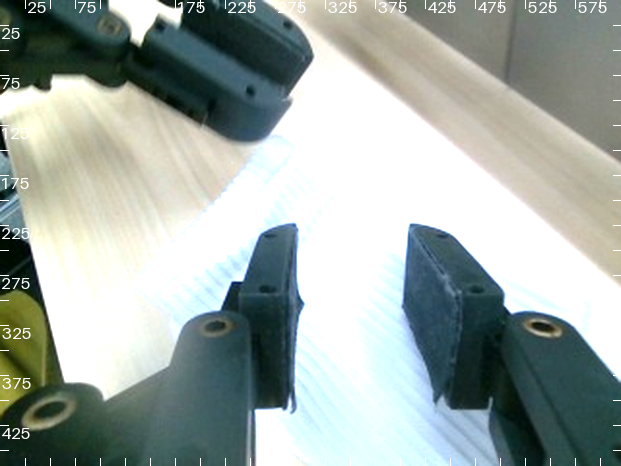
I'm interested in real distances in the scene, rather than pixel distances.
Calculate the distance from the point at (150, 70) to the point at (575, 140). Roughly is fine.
~5 inches
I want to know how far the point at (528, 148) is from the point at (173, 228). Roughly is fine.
~6 inches
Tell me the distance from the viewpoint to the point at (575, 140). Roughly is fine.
~6 inches
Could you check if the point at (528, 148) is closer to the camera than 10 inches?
yes
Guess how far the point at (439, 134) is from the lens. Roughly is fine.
~6 inches
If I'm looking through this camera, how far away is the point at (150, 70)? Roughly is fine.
~4 inches
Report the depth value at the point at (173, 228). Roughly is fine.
~7 inches
